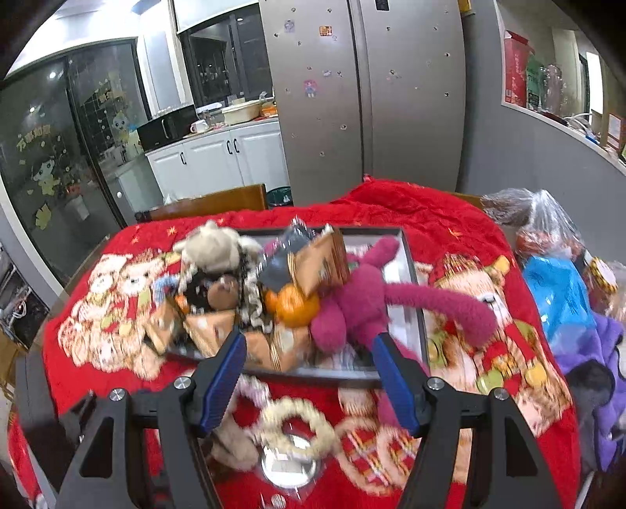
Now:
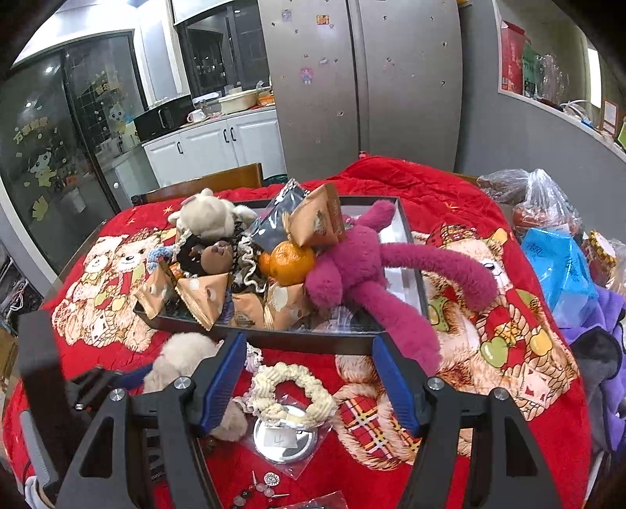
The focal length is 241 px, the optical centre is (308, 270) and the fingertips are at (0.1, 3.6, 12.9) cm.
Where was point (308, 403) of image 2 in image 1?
[312, 435]
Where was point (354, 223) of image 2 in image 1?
[359, 262]
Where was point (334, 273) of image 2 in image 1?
[338, 316]
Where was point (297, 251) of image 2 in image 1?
[303, 298]
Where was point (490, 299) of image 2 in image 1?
[489, 335]
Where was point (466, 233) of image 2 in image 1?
[469, 264]
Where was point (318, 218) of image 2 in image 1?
[324, 267]
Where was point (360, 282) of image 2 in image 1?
[363, 323]
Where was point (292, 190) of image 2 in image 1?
[297, 227]
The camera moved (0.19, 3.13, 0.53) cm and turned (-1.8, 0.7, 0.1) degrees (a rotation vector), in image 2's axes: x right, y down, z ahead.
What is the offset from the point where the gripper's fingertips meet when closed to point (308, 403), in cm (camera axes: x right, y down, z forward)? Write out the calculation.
Same point in image 1: (312, 435)
Lens distortion: too large to triangulate
Depth: about 17.8 cm
Right of the camera: about 0.0 cm
Down from the camera: about 11.0 cm
From the fingertips = (right, down, depth) - fingertips = (0.0, 11.0, 17.8) - (0.1, 3.6, 12.9) = (-0.1, 7.4, 4.9) cm
Between the fingers? no
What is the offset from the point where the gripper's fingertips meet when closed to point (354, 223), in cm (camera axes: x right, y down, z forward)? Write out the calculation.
Same point in image 1: (359, 262)
Lens distortion: small
Corrected for the turn = (359, 262) rotated by (1.8, -0.7, -0.1) degrees = (356, 254)
Disparity in y = 254 - 223 = 31 px
Pixels from centre = 254 - 270 = -16 px
Depth = (focal length * move down - pixels from centre * move ahead) / disparity = (241 * 3.13 - (-16) * 0.53) / 31 = (754.33 - (-8.48)) / 31 = 762.81 / 31 = 24.6 cm
Right of the camera: about 4.9 cm
Down from the camera: about -4.9 cm
From the fingertips = (right, down, depth) - fingertips = (4.9, -4.9, 24.6) - (0.1, 3.6, 12.9) = (4.8, -8.5, 11.7) cm
Between the fingers? no
